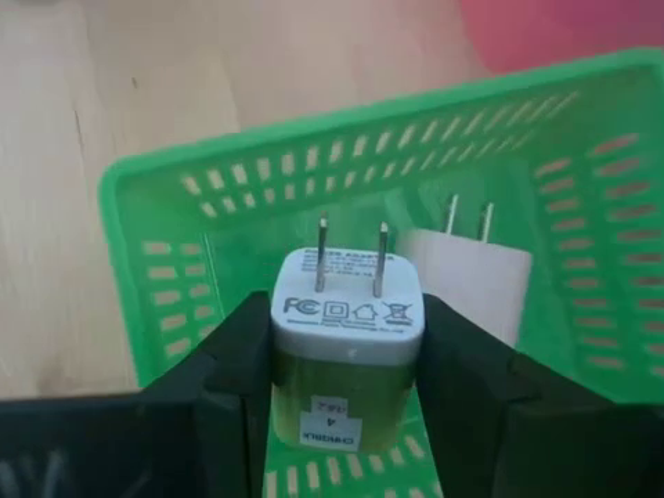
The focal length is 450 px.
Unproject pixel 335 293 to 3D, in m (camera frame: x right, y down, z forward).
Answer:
(0.001, 0.010, 0.101)

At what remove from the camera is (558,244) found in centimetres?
16.9

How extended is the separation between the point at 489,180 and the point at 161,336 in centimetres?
13.0

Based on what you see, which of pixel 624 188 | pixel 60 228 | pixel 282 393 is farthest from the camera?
pixel 60 228

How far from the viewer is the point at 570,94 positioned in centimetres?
13.1

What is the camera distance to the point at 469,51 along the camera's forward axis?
180mm

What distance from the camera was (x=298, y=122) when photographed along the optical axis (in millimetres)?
114

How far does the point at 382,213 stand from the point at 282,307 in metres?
0.08

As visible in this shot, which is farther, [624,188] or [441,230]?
[441,230]

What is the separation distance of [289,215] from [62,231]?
0.08 m

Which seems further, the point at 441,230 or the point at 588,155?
the point at 441,230

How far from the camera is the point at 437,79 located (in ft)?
0.58

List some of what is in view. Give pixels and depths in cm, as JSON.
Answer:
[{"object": "charger plug", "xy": [347, 311], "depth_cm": 9.7}]

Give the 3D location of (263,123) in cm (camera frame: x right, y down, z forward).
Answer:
(-2.6, -4.7, 17.0)

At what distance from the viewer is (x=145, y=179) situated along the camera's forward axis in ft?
0.37

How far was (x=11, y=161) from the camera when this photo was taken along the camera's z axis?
16.0 centimetres

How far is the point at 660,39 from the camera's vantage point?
0.19 meters

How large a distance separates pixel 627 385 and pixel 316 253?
0.384ft
